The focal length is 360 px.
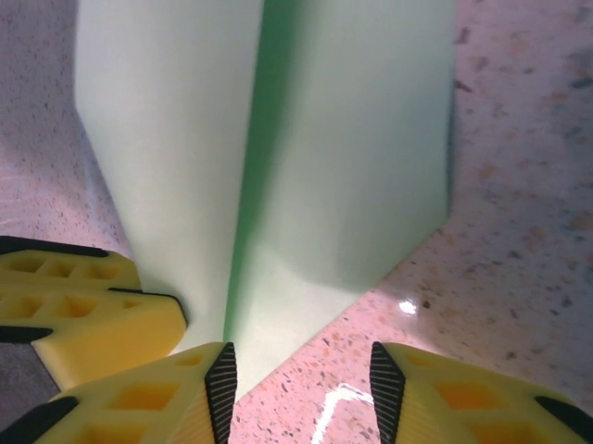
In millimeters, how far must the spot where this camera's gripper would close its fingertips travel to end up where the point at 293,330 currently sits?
40

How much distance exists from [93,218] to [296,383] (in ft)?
0.54

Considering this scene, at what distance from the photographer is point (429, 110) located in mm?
84

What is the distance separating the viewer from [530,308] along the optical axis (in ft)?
0.27

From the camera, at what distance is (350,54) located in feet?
0.30

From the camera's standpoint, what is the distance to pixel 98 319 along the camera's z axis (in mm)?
100

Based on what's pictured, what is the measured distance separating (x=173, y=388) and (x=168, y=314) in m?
0.05

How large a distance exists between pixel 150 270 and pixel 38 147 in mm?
199

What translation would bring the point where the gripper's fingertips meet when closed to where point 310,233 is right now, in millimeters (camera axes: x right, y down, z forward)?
(3, -32, 23)

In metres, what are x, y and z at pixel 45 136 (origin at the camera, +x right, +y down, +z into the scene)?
(-0.169, -0.060, 0.241)

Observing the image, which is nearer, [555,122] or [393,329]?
[555,122]

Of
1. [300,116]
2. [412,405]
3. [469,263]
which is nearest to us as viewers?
[412,405]

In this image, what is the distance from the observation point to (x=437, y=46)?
80 mm

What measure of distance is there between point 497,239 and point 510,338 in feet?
0.08

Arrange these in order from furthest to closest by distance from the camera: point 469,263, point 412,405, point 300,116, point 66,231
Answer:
1. point 66,231
2. point 300,116
3. point 469,263
4. point 412,405

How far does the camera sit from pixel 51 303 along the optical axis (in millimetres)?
103

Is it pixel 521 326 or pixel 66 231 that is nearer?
pixel 521 326

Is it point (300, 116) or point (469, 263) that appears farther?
point (300, 116)

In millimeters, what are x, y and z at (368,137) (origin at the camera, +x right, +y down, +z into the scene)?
(19, -23, 96)

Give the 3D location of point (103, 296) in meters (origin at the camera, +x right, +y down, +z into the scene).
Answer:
(-0.059, 0.022, 0.110)

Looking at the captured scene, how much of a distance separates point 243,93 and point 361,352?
0.09m

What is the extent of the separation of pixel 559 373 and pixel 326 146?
7.9 centimetres

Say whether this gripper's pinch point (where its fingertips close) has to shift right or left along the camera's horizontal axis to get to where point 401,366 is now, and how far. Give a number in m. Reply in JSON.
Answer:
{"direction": "right", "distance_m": 0.020}

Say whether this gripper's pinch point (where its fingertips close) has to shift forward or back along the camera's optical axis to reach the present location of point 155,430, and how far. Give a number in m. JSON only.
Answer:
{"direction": "back", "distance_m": 0.039}

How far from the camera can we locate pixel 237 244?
141 mm

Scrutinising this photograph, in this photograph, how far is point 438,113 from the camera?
83 millimetres

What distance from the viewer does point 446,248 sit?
3.53 inches
